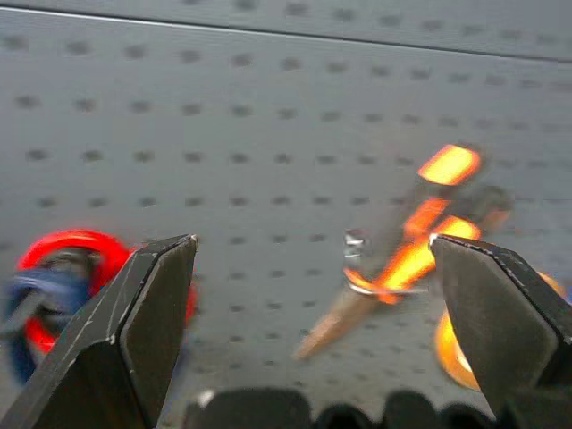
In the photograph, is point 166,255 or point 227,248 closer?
point 166,255

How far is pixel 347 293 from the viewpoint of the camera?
0.734 ft

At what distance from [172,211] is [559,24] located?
22.4 centimetres

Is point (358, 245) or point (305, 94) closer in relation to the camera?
point (305, 94)

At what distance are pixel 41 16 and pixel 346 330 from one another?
231mm

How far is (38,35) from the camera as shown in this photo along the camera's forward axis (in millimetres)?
144

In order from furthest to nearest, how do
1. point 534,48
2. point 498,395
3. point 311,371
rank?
point 311,371 > point 534,48 > point 498,395

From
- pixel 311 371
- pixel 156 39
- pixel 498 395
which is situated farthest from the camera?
pixel 311 371

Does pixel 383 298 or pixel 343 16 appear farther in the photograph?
pixel 383 298

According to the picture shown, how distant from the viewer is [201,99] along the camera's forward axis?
164 millimetres

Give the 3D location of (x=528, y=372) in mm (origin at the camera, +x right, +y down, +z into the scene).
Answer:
(47, 30, 68)

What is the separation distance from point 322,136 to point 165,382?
13.7cm

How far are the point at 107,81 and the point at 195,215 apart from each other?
7.4 cm

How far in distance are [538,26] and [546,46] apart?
0.037 ft

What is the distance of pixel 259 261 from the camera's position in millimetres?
204

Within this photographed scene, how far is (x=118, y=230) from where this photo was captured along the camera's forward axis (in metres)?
0.181

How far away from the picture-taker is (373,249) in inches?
8.37

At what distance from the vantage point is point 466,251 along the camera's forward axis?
8.9cm

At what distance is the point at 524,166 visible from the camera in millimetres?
209

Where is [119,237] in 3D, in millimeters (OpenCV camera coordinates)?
(-85, 11, 183)

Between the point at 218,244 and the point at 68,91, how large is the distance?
0.100 meters

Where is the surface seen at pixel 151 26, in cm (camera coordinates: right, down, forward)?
(-5.7, -8.1, 14.9)

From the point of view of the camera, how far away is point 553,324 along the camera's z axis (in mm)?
63
